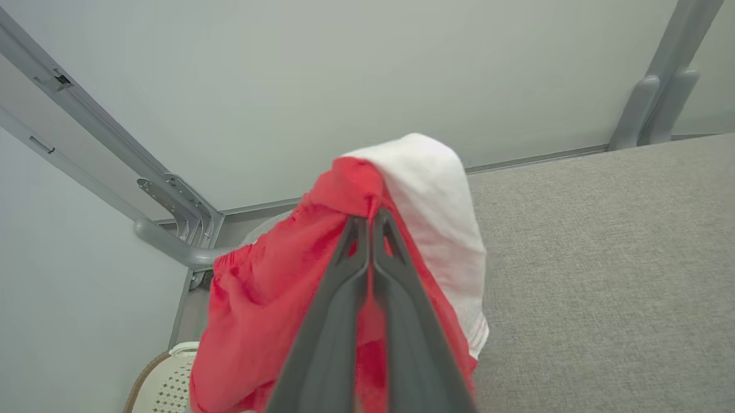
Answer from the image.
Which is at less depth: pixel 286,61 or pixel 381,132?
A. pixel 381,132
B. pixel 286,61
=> B
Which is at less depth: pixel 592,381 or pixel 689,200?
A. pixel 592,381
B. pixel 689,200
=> A
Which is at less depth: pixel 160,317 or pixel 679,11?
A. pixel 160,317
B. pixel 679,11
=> B
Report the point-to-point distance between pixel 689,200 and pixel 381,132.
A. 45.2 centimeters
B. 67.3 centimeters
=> A
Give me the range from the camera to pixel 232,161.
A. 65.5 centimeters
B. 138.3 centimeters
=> A
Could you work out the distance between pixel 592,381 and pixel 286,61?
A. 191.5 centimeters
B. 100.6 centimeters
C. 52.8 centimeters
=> C
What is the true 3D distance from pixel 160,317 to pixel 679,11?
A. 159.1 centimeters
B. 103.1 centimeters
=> B
